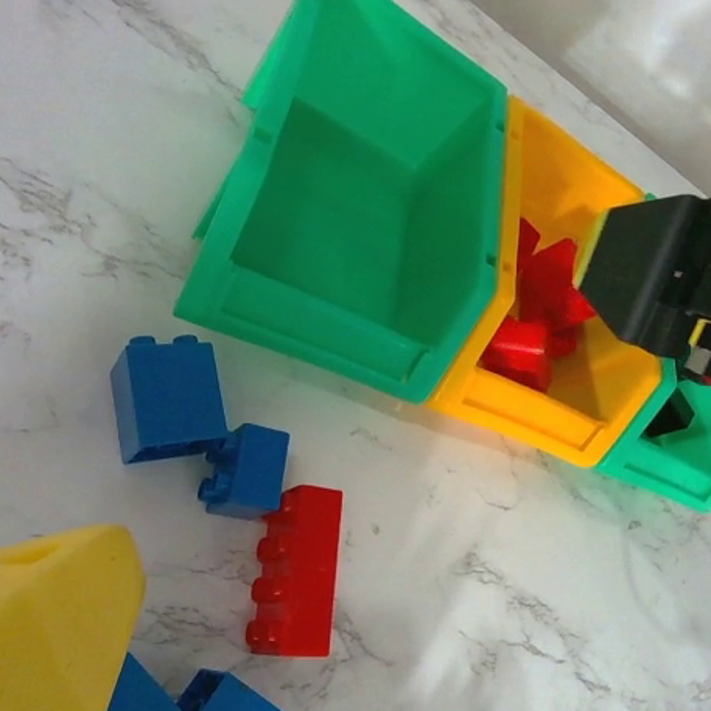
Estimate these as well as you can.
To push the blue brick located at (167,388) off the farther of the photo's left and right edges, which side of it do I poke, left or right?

left

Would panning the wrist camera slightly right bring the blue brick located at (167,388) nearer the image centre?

no

